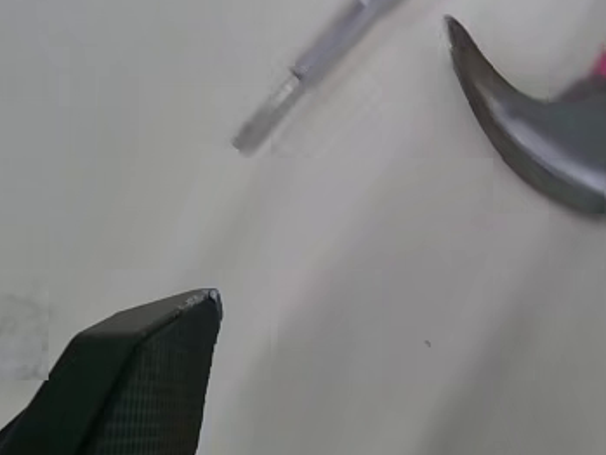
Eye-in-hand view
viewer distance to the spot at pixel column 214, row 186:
16.5cm
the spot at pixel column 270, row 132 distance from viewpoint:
16.5cm
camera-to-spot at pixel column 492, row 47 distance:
15.5cm
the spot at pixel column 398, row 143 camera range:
15.5cm
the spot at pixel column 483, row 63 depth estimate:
14.4cm
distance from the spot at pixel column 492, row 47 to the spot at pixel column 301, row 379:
8.7cm
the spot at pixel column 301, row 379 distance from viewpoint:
14.5cm
